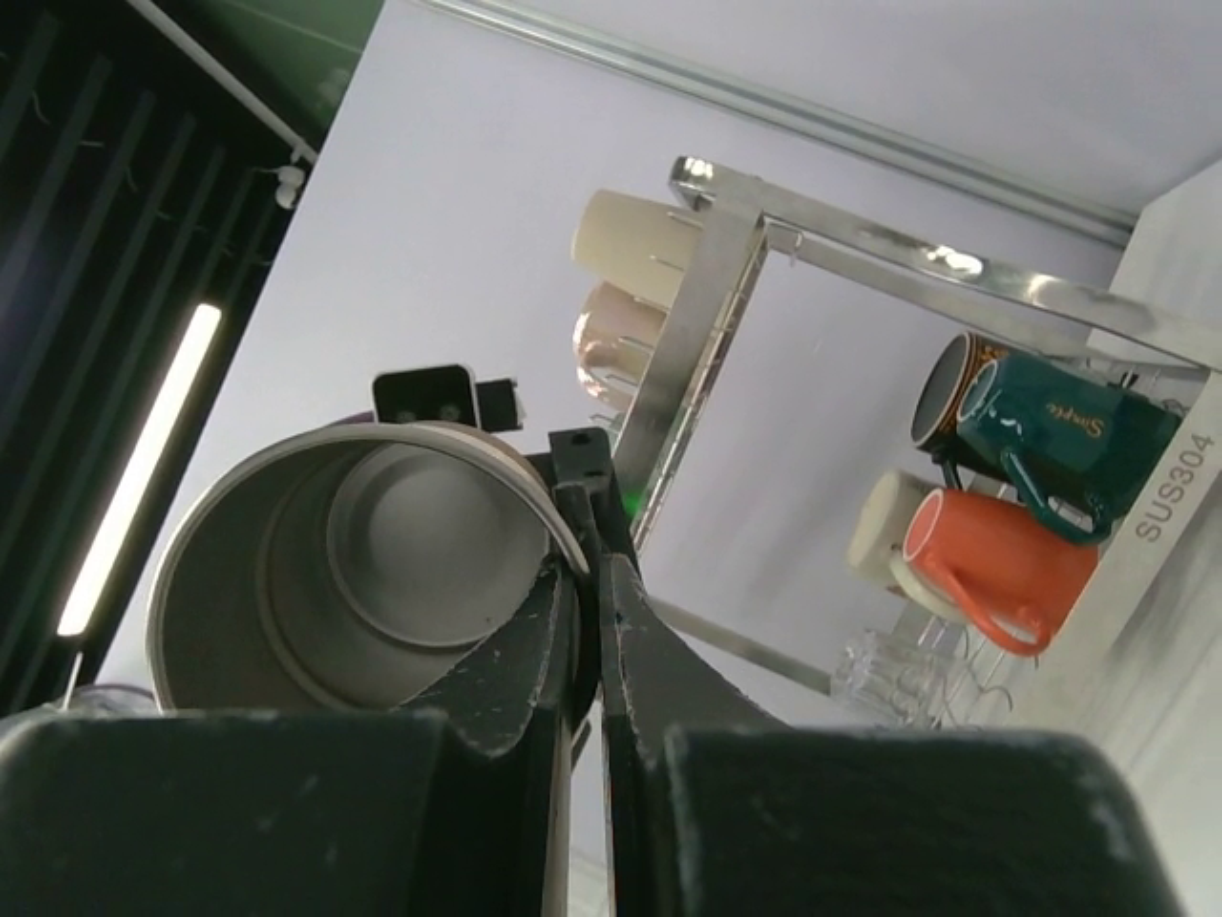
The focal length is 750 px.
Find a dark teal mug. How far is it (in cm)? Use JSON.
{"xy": [1075, 440], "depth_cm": 45.7}
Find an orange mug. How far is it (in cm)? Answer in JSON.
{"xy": [1007, 572], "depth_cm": 48.4}
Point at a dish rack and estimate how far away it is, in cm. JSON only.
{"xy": [753, 218], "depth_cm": 45.8}
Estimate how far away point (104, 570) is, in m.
2.41
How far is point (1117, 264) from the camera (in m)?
0.80
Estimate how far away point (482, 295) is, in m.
0.91
